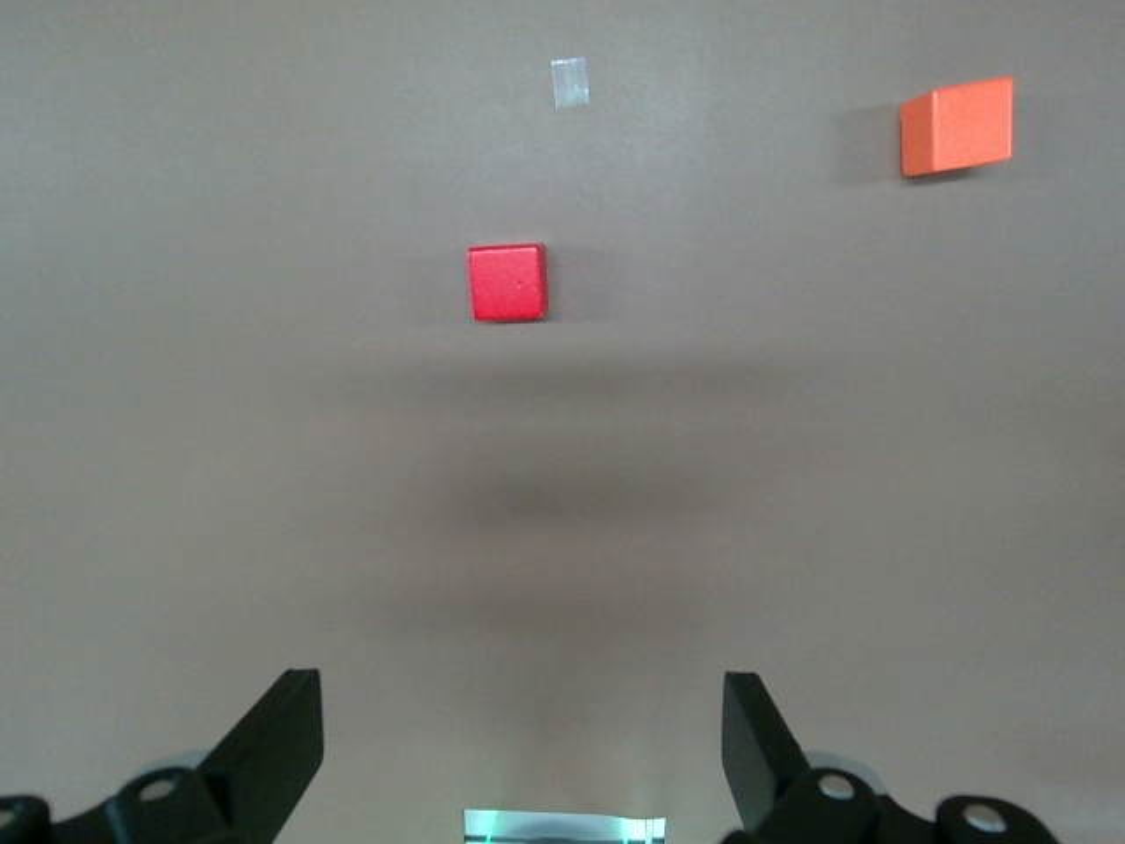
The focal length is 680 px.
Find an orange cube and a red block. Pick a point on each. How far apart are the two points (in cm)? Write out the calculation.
Orange cube: at (958, 123), depth ≈ 43.2 cm
Red block: at (505, 273), depth ≈ 46.7 cm
Offset across the image ≈ 30.6 cm
Depth offset = 46.7 - 43.2 = 3.5 cm
Distance = √(offset across the image² + depth offset²) = √(30.6² + 3.5²) = 30.8 cm
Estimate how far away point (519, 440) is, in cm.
54.5
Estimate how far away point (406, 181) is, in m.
0.495
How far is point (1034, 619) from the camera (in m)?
0.573
